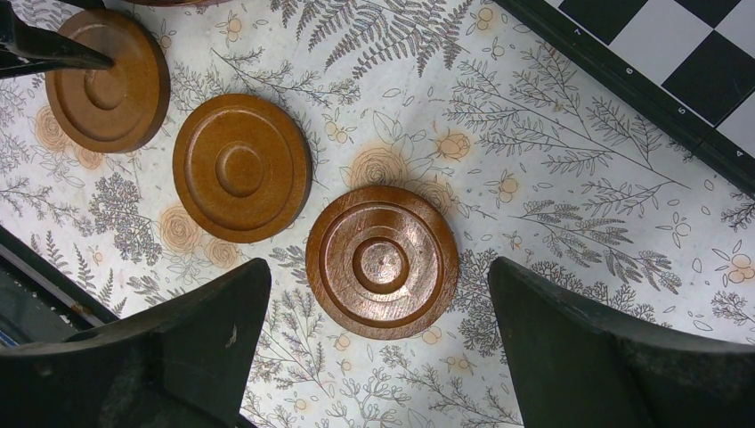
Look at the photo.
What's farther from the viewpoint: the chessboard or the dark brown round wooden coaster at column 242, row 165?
the dark brown round wooden coaster
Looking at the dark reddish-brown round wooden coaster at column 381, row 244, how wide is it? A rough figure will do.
11 centimetres
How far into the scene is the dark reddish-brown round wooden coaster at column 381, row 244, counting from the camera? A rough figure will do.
27 centimetres
